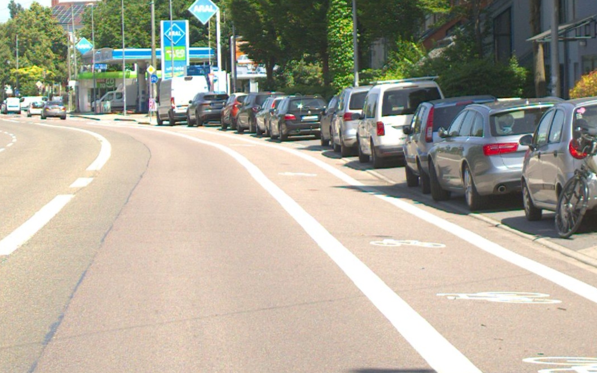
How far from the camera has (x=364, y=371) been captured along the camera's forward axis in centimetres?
1085

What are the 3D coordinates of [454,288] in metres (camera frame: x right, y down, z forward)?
(1.26, 0.82, 15.77)

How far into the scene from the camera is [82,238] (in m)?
19.9

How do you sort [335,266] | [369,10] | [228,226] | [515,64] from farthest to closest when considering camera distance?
[369,10] > [515,64] > [228,226] > [335,266]

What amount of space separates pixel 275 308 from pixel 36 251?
5.02m

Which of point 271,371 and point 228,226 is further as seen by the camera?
point 228,226

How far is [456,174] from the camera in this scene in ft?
96.8

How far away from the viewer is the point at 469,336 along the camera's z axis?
12545 mm

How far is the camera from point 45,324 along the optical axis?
496 inches

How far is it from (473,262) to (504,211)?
8.01m

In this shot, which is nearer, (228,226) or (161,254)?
(161,254)

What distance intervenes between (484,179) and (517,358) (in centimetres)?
1595

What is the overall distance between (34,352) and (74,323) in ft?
4.64

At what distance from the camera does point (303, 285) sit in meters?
15.5

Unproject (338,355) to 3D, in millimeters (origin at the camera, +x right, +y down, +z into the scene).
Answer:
(235, 993, 11501)

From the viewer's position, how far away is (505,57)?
175 ft

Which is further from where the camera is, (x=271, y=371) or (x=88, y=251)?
(x=88, y=251)

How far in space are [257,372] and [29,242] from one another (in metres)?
8.83

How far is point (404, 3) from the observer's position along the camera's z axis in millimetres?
68726

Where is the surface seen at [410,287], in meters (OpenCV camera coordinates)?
(0.90, 0.81, 15.66)

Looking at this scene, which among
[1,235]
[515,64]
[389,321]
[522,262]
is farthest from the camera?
[515,64]

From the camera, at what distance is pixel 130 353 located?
11194 millimetres

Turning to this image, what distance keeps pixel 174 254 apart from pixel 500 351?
6.60 meters
